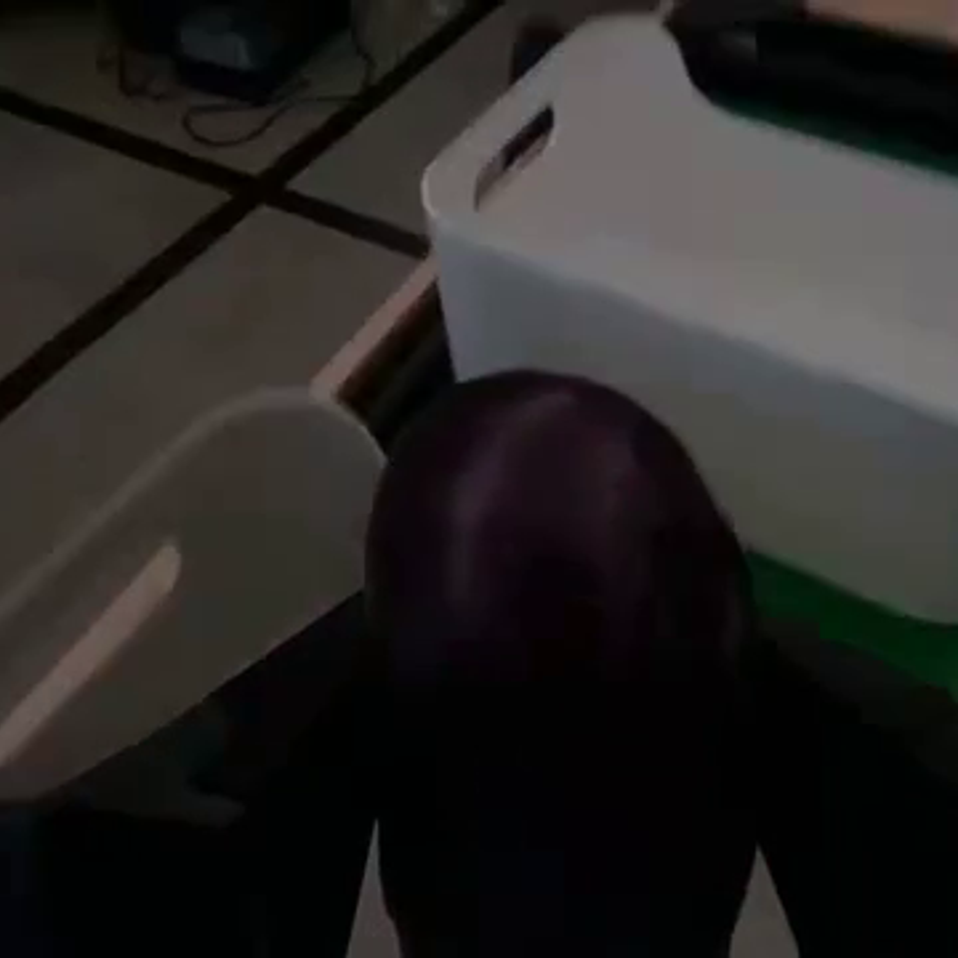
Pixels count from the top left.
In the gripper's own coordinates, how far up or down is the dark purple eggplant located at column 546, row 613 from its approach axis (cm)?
1.7 cm up.

